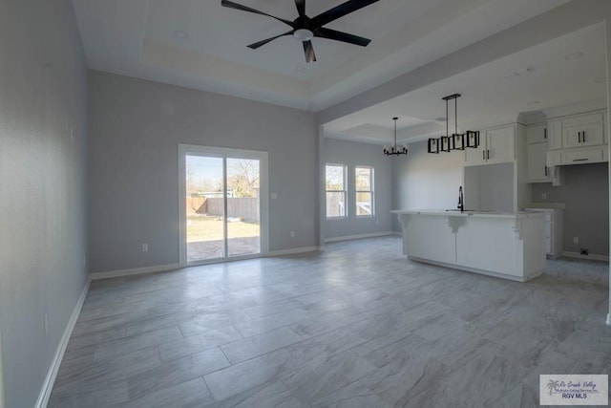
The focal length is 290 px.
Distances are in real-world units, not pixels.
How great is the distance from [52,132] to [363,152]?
25.9 feet

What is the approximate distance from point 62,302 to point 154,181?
2824mm

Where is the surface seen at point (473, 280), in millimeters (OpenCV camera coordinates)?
(2406, 1097, 4211)

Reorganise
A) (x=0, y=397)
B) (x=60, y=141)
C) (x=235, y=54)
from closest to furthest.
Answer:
(x=0, y=397) < (x=60, y=141) < (x=235, y=54)

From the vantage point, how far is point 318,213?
6.82m

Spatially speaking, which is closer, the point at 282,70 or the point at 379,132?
the point at 282,70

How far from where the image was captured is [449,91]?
4.59 m

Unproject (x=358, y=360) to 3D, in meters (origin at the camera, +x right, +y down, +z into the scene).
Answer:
(0.39, 1.16, 2.18)

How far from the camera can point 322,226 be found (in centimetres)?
684

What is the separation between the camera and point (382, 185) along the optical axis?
9.57m

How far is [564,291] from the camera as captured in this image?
12.0 ft

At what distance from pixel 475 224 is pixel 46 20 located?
5318 mm

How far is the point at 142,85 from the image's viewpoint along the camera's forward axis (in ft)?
15.9

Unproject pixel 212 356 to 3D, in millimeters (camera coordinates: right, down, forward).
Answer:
(-719, 1180, 2266)

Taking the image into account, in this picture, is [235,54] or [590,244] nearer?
[235,54]

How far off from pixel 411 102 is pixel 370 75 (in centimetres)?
94

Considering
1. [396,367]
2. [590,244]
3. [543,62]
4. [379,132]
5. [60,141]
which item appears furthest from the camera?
[379,132]

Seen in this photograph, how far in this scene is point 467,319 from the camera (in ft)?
9.45

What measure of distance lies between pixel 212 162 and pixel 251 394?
446cm

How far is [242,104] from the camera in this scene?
19.1 ft

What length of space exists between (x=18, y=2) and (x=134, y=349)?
239cm

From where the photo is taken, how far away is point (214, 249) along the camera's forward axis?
224 inches

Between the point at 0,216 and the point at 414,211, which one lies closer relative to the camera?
the point at 0,216
